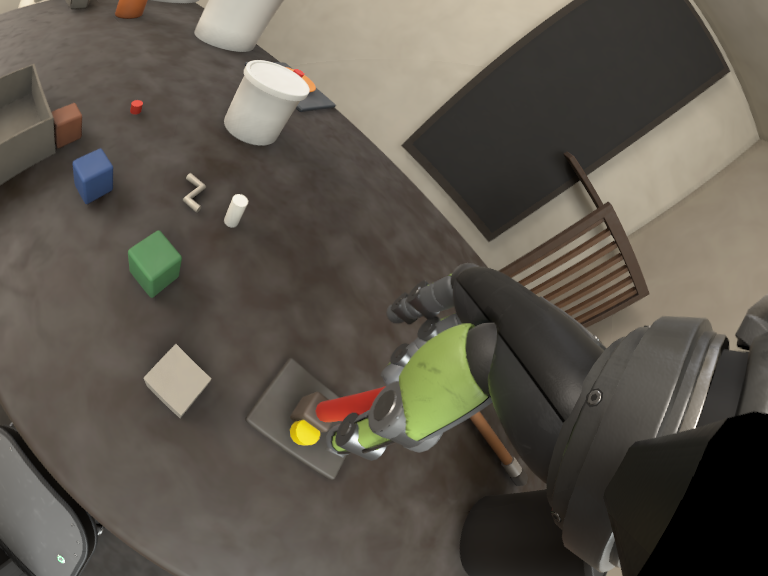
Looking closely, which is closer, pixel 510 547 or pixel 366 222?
pixel 510 547

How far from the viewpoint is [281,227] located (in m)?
0.305

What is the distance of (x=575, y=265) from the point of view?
1.129 m

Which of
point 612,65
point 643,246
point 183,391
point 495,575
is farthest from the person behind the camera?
point 643,246

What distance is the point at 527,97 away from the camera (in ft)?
4.552

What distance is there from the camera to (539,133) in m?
1.492

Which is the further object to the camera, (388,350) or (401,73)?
(401,73)

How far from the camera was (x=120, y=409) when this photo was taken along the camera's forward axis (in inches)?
5.11

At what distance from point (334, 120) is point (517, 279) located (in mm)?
2127

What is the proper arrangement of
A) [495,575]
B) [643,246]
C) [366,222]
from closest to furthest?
[495,575] → [366,222] → [643,246]

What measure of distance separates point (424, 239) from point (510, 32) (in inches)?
72.51

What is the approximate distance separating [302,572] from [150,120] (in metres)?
0.490

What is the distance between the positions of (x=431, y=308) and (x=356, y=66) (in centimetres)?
223.5

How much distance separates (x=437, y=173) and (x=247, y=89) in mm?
1829

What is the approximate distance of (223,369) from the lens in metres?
0.199

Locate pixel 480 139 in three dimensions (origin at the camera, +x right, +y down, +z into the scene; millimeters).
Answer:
(630, -970, 1666)

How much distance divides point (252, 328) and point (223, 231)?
0.337 ft

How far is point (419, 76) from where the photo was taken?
1.612 m

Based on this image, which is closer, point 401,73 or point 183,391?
point 183,391

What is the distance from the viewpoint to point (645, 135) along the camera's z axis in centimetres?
121.1

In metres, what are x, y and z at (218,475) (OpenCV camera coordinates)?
(-0.119, 0.135, 0.156)

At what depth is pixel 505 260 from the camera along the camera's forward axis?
86.31 inches

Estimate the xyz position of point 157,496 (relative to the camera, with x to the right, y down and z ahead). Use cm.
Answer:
(-15.3, 14.0, 11.8)
